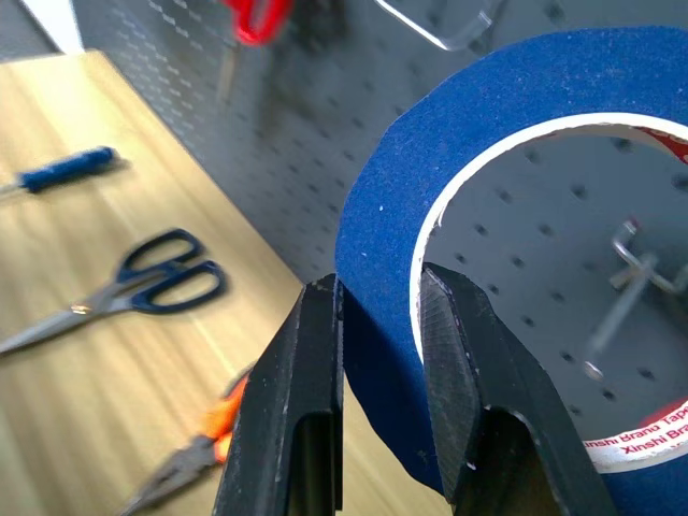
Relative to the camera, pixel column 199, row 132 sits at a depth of 45.7 centimeters.
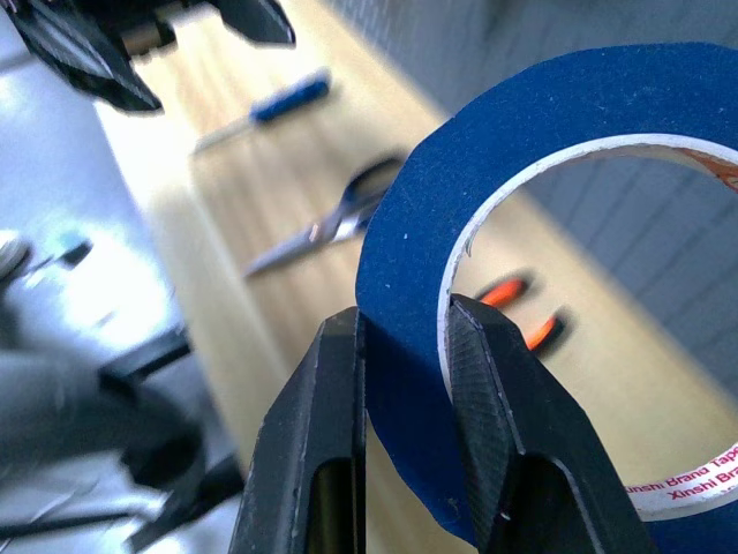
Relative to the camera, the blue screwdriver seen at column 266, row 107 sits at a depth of 43.5 centimeters.
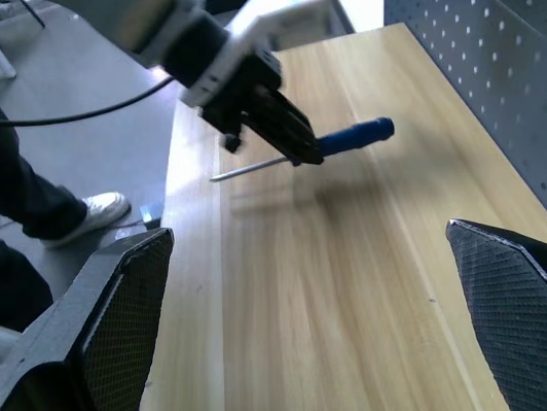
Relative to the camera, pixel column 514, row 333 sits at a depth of 7.6 centimeters.
